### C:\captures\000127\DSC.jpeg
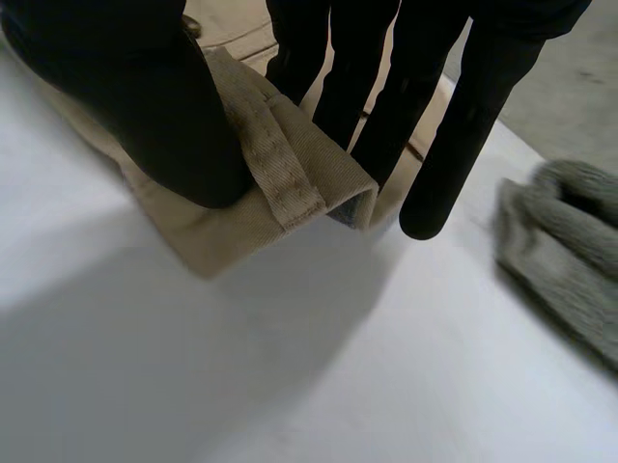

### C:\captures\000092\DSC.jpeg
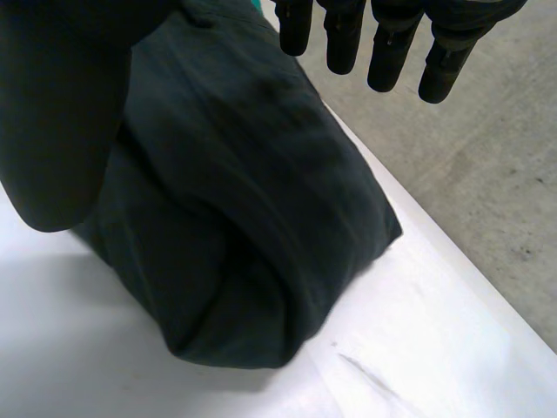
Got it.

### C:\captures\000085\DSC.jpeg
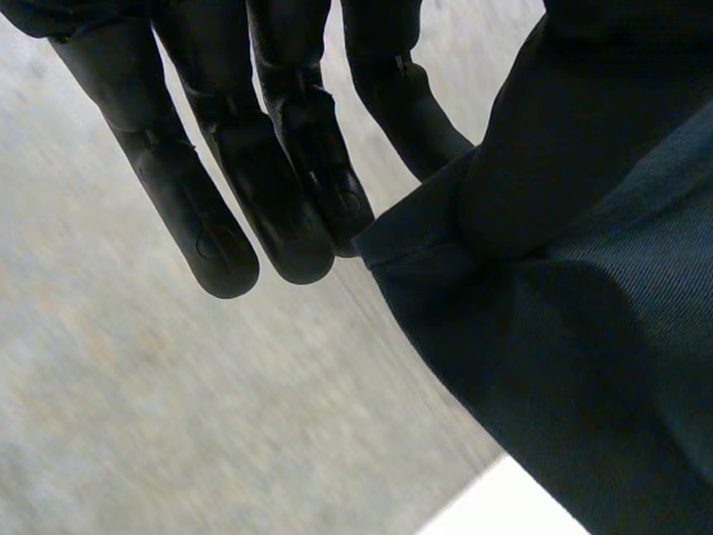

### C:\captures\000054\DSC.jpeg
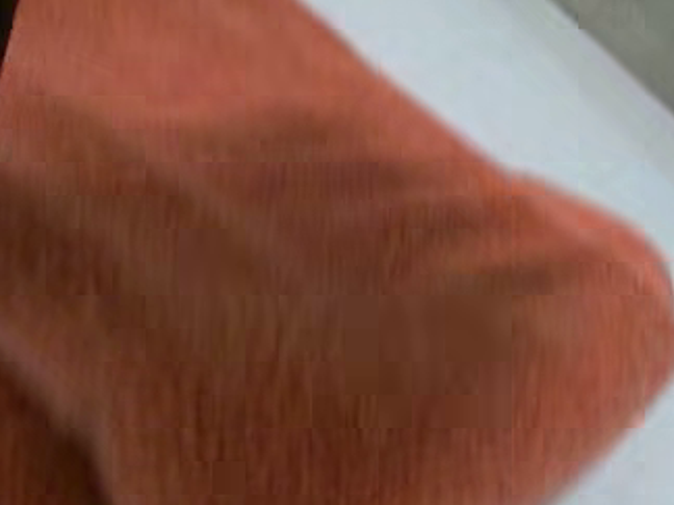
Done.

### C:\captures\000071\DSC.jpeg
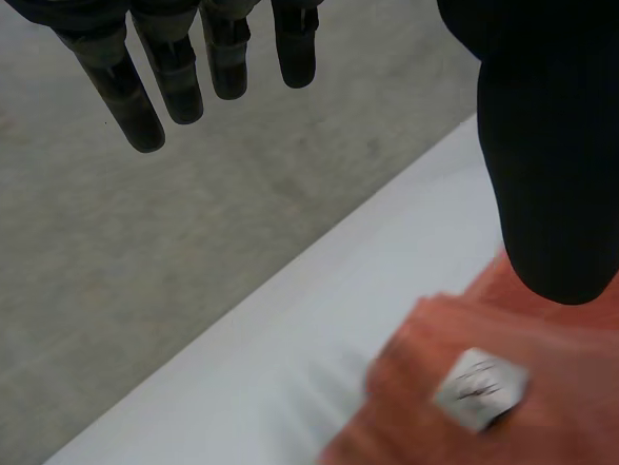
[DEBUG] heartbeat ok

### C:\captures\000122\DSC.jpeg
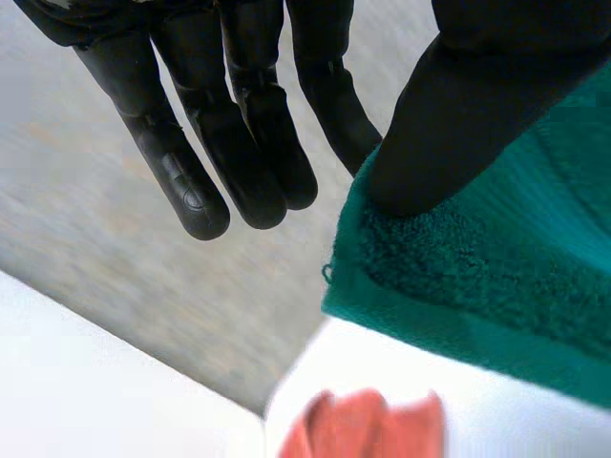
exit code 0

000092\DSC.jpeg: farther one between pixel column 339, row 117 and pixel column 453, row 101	pixel column 339, row 117
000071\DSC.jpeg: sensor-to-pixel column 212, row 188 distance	0.661 metres
